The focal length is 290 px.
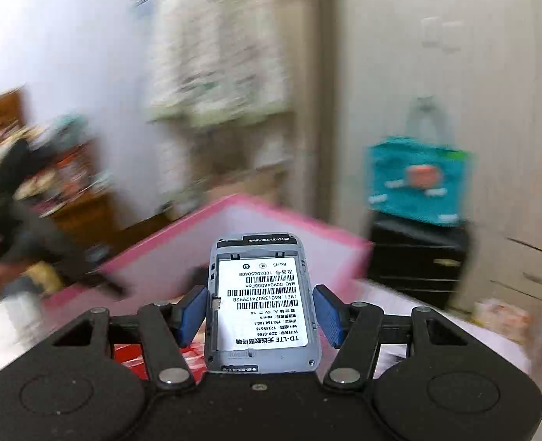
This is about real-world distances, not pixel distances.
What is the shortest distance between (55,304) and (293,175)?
123.9 centimetres

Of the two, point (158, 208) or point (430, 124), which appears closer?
point (430, 124)

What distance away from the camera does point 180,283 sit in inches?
15.05

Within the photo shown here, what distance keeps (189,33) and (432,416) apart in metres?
1.08

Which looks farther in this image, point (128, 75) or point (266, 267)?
point (128, 75)

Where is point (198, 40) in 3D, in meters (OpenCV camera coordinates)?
(-0.248, -0.635, 0.852)

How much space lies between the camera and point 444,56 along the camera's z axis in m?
0.68

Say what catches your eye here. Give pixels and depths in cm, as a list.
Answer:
- grey pocket router [258,303]: 12.4 cm
- pink box [248,215]: 41.6 cm

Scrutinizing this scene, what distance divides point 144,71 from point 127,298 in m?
1.41

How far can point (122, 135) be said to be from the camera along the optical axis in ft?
4.44

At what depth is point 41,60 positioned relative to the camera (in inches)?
33.77

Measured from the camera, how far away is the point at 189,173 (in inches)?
43.60

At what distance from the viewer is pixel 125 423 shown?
38 millimetres

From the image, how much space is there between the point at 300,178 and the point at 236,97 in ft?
1.67

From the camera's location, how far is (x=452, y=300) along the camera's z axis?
0.77 meters

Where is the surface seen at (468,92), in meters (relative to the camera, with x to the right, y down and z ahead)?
(0.617, -0.396, 0.679)

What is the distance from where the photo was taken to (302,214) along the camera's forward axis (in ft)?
4.71

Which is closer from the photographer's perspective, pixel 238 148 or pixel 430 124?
pixel 430 124
